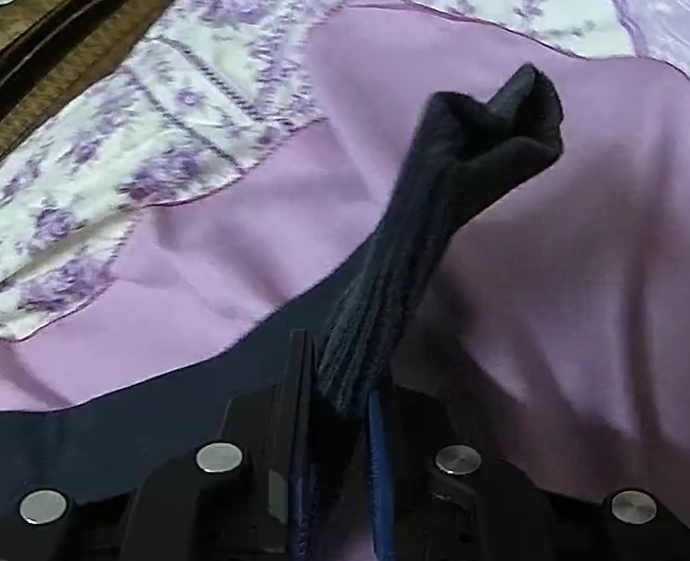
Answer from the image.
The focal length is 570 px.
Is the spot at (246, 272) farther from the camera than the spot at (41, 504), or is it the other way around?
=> the spot at (246, 272)
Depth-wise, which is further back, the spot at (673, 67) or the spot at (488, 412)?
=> the spot at (673, 67)
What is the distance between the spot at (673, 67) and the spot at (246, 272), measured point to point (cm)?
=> 18.0 cm
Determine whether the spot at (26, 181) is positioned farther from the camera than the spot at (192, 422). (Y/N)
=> Y
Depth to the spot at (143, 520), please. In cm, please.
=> 6.6 cm
